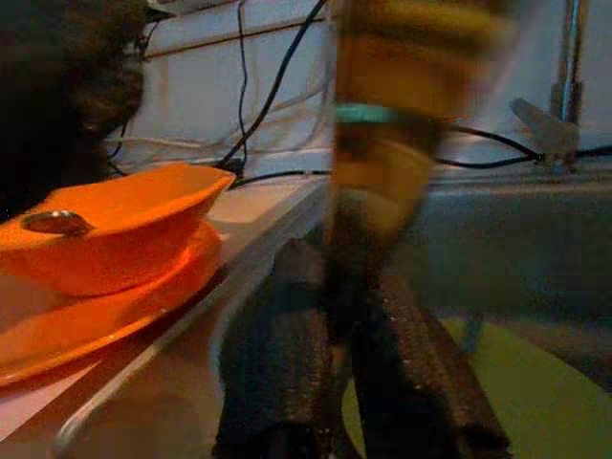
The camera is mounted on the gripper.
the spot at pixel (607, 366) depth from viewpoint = 35.1 cm
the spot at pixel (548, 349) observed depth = 38.0 cm
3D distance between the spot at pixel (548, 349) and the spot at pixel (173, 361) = 37.5 cm
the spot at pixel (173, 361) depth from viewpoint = 16.3 cm
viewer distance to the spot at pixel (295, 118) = 52.8 cm
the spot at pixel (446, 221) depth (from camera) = 40.2 cm
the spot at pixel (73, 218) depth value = 18.0 cm
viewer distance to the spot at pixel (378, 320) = 6.9 cm
